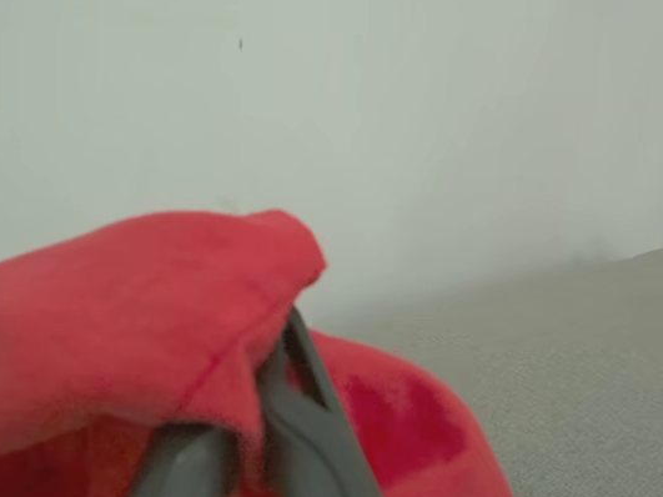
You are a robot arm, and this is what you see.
depth of the surface at 181,132: 548mm
the surface at 418,291 distance from viewpoint: 927mm
the surface at 104,135 camera depth: 494mm
